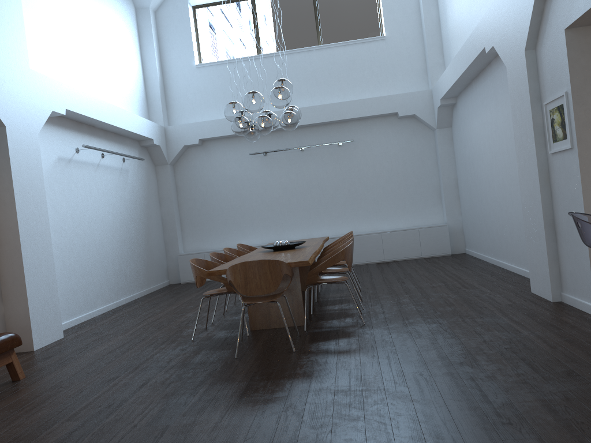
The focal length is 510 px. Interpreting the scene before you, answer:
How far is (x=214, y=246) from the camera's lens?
36.5 ft

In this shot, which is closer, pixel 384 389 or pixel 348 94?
pixel 384 389

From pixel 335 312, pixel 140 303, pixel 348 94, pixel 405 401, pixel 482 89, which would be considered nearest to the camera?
pixel 405 401

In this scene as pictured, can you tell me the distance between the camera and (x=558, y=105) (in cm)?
469

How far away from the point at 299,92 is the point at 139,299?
532 cm

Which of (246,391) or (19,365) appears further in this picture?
(19,365)

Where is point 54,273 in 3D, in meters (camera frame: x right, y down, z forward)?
(-2.97, 0.64, 6.32)

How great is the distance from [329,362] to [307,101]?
7746mm

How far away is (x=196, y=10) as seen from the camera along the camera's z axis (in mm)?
11391

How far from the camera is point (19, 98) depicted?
6031 mm

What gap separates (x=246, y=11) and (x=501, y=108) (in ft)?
21.5

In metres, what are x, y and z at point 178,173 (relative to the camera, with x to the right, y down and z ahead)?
(-2.57, -1.04, 11.18)

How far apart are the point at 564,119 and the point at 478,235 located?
470cm

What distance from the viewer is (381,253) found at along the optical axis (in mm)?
10318

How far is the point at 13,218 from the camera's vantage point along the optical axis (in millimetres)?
5741

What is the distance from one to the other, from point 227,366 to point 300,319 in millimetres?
1356

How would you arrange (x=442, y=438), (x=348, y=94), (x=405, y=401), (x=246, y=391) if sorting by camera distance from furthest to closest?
(x=348, y=94) → (x=246, y=391) → (x=405, y=401) → (x=442, y=438)

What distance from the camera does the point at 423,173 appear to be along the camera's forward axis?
1064 cm

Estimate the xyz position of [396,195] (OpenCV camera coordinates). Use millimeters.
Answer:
(2119, -537, 10709)

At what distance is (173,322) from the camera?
6516 millimetres

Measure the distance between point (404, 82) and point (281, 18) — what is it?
121 inches

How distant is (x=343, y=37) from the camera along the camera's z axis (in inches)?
436

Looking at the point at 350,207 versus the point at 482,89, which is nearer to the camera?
the point at 482,89
